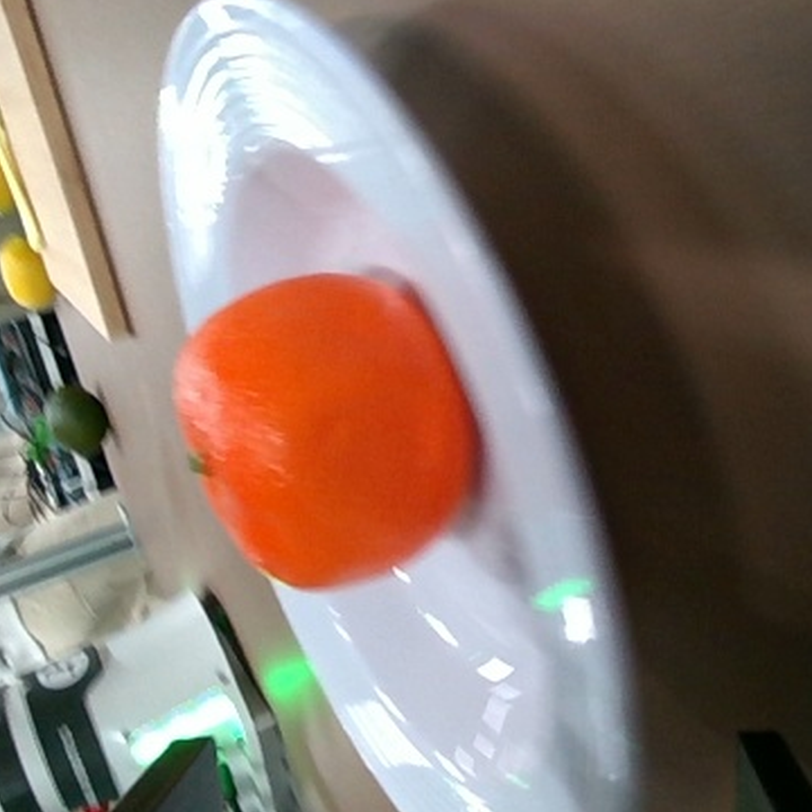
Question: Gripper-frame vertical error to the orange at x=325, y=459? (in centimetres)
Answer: Up by 5 cm.

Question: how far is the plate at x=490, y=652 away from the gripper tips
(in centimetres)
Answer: About 6 cm.

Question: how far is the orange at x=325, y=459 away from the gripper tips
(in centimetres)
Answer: About 6 cm.

